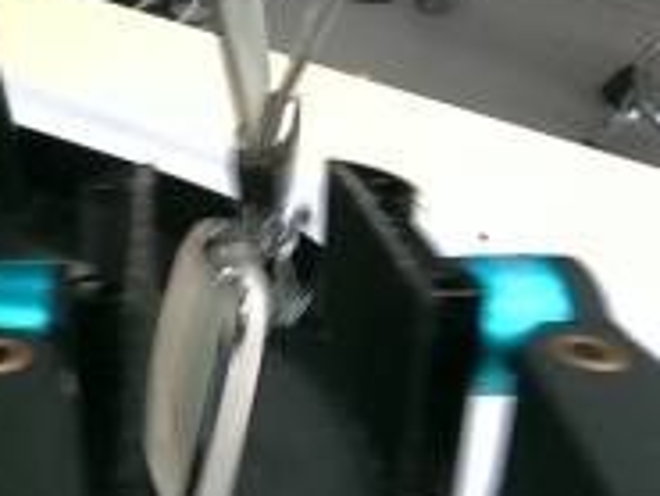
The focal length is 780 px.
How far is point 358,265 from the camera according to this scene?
0.099 meters

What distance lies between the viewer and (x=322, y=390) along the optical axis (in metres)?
0.233

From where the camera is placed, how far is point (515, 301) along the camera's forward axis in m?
0.085

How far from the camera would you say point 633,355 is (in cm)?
7.5

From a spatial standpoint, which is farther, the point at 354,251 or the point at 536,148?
the point at 536,148

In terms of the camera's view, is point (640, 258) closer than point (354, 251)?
No

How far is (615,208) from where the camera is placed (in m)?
0.324

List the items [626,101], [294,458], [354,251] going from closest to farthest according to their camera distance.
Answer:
[354,251] < [294,458] < [626,101]

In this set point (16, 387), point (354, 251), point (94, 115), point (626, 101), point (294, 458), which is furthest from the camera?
point (626, 101)

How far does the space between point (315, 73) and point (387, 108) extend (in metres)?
0.035

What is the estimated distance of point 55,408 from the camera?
6.0 centimetres

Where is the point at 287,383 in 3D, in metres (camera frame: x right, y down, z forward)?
(-0.013, 0.040, 0.232)

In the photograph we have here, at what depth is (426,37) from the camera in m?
1.524

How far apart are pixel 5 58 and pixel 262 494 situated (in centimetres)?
21.6

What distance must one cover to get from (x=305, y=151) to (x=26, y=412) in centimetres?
25.8

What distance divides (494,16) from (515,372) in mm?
1614

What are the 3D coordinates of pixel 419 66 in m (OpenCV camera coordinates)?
(0.157, -0.335, 1.472)

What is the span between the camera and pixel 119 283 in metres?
0.082

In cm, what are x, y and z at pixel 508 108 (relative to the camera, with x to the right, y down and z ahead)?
(29.9, -24.3, 142.8)

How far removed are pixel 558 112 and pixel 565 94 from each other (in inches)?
2.01

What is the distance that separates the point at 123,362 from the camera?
0.080m

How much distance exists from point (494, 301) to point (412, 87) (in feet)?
4.554

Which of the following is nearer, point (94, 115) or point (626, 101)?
point (94, 115)
